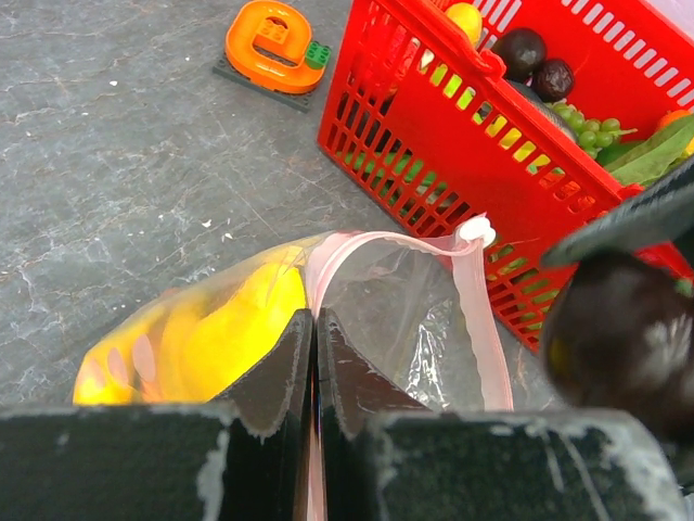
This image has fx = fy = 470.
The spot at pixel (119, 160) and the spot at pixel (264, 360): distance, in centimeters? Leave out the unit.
44.7
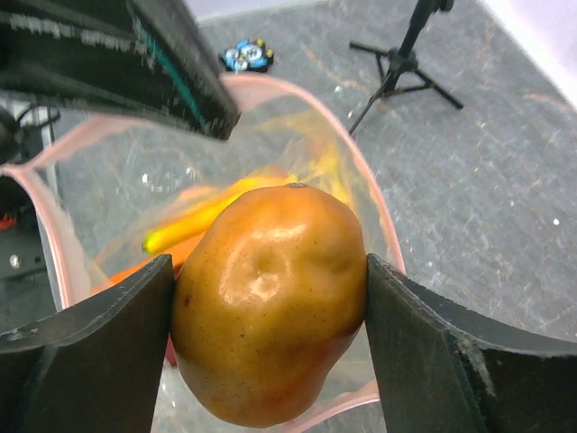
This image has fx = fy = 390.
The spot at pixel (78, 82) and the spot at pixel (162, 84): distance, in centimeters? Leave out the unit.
2.6
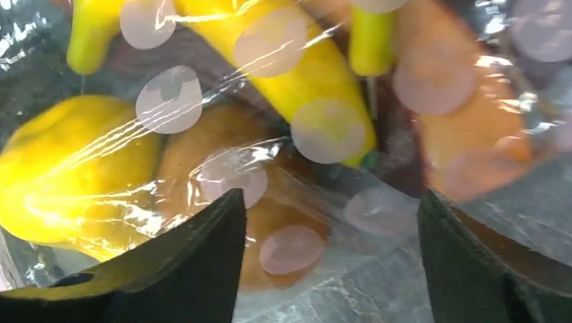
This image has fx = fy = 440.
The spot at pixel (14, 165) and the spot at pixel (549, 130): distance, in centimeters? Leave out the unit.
20.1
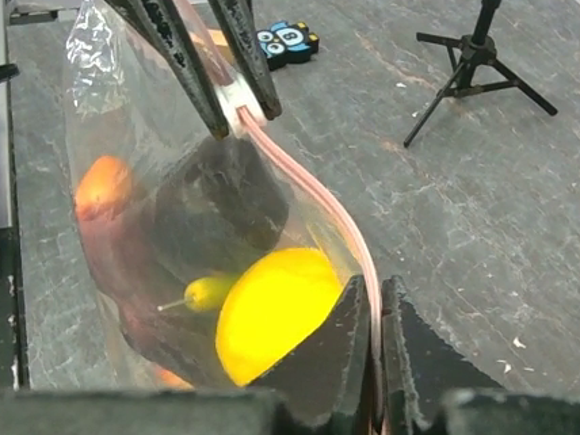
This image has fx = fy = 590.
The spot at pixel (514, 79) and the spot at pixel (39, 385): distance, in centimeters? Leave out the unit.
50.9
